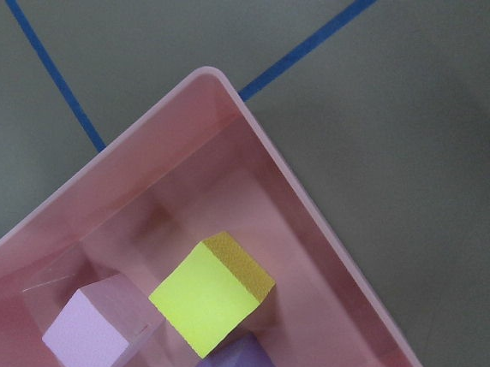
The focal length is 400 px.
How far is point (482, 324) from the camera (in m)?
0.285
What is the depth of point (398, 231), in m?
0.298
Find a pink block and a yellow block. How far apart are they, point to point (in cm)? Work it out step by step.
Pink block: pixel (108, 318), depth ~ 31.1 cm
Yellow block: pixel (218, 284), depth ~ 28.1 cm
Offset in the image plane ~ 9.3 cm
Depth offset = 31.1 - 28.1 = 3.0 cm
Total distance = sqrt(offset in the image plane**2 + depth offset**2) = sqrt(9.3**2 + 3.0**2) = 9.8 cm
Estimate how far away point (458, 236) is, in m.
0.287
